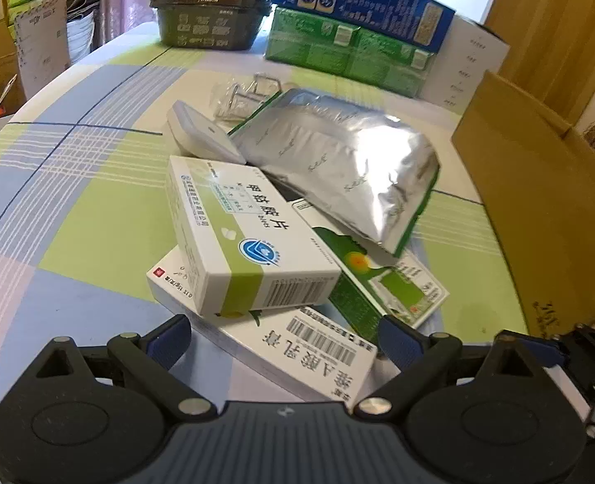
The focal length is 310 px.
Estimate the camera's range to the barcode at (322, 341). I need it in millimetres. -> 148 millimetres.
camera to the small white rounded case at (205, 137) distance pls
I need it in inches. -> 8.1 inches.
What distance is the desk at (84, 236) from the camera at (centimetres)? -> 17.9 centimetres.
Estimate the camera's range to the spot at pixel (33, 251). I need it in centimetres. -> 15.9 centimetres.
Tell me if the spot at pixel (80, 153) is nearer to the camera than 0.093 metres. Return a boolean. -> False
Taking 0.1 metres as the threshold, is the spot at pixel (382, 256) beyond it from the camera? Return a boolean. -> True
